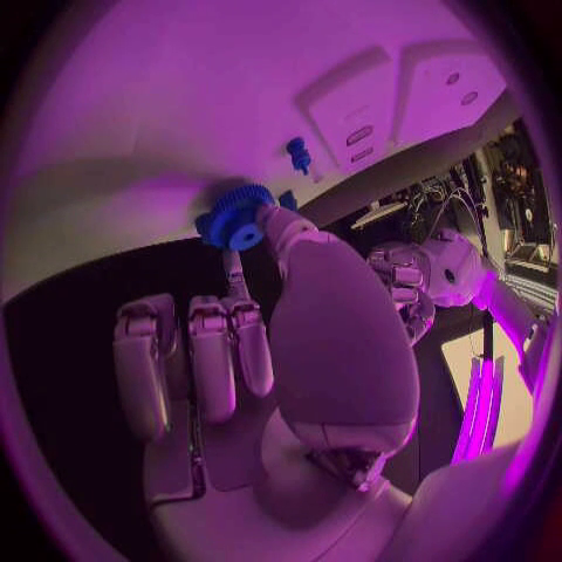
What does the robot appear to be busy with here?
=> Handling a toothed blue part
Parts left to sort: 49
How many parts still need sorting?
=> 49 parts
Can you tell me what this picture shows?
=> A fisheye view under purple light shows a robotic hand pinching a blue gear near a pale surface, with another robot hand and some equipment off to the right.
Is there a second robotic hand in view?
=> Yes, on the right
Of the two, the small blue peg at (300, 153) and the point at (169, 224), which is closest to the camera?
=> the small blue peg at (300, 153)
